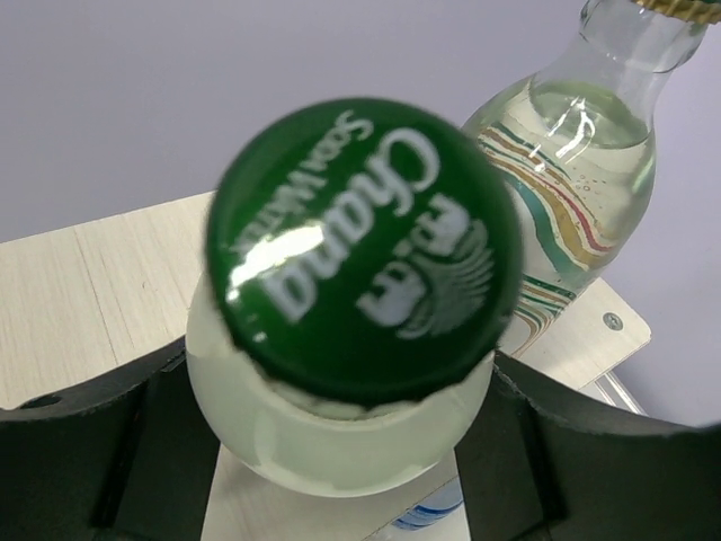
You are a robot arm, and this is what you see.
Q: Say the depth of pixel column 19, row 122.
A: roughly 28 centimetres
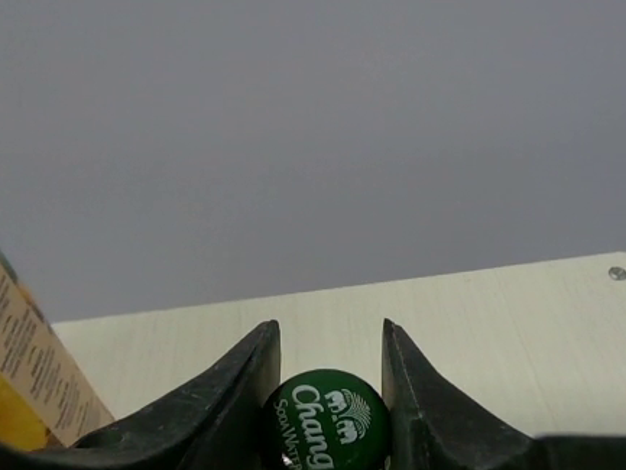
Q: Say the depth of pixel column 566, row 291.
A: roughly 35 centimetres
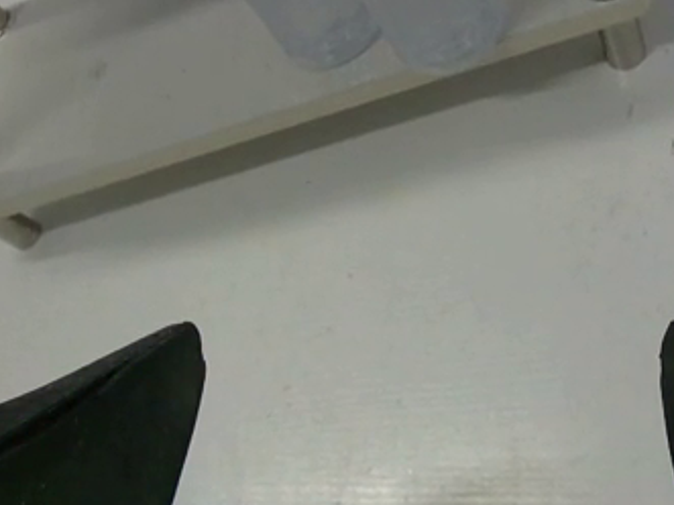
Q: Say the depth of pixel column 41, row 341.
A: roughly 59 centimetres
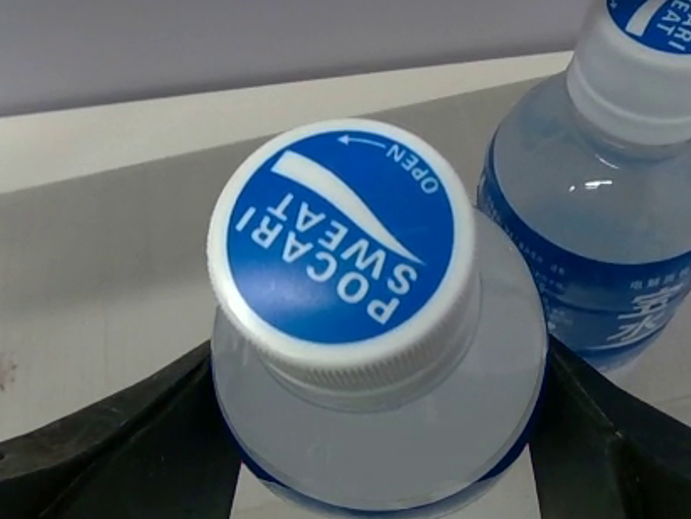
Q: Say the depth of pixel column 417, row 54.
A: roughly 47 centimetres
